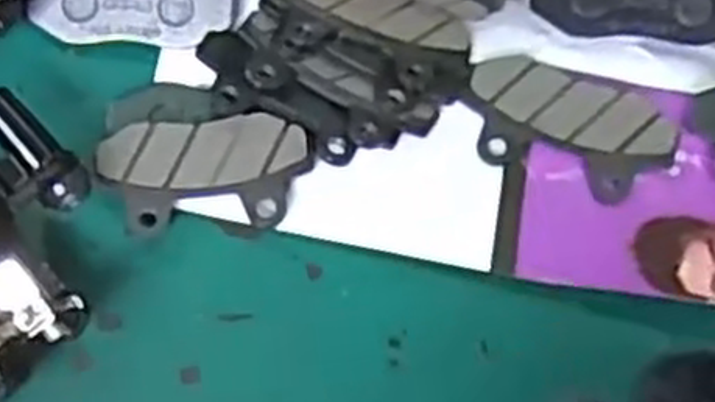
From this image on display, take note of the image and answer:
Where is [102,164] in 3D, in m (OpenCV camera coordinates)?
(-0.086, -0.012, 0.382)

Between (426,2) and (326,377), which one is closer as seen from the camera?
(326,377)

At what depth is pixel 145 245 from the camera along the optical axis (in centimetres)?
38.4

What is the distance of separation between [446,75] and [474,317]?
83 millimetres

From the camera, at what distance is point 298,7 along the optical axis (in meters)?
0.401

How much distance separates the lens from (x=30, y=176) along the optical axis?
0.352 meters

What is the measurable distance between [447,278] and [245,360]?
0.075m

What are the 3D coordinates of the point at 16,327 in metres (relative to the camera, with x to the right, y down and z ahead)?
(-0.108, 0.040, 0.358)

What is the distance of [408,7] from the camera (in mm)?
417

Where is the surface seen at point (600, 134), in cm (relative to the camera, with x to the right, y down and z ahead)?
(8.2, -2.3, 41.3)

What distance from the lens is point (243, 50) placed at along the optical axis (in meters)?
0.403

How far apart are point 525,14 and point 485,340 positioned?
0.124m

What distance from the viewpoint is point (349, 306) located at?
1.276 ft

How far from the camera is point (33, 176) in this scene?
352 mm

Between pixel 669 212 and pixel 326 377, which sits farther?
pixel 669 212

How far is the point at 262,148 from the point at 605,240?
0.391ft

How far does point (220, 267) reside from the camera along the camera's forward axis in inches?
15.15

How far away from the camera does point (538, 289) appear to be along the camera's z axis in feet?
1.300

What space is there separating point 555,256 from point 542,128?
0.046m

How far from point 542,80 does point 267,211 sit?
0.353 feet
